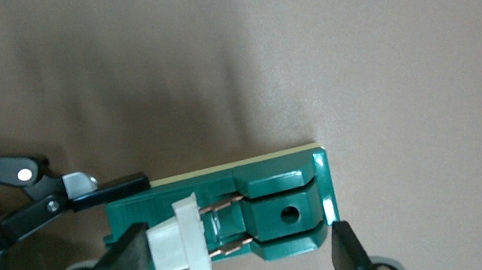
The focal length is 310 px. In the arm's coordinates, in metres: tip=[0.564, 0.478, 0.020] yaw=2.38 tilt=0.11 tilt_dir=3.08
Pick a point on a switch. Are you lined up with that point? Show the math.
Switch: at (279, 206)
Going straight down, the gripper lands at: (240, 233)
Offset right in the image: about 0.018 m
Offset up in the image: about 0.019 m
Image right, in the arm's axes = (cos(yaw), sin(yaw)) = (cos(2.38), sin(2.38)) = (-0.724, 0.690)
Image up, in the arm's axes = (-sin(yaw), cos(yaw)) = (-0.690, -0.724)
Move = offset right * image right + offset up * image up = 0.018 * (-0.724, 0.690) + 0.019 * (-0.690, -0.724) = (-0.026, -0.001) m
New position = tip + move = (0.564, 0.478) + (-0.026, -0.001) = (0.538, 0.477) m
Length of the move = sqrt((-0.026)^2 + (-0.001)^2) = 0.026 m
Lined up (within 0.02 m)? 0.026 >= 0.02, so no
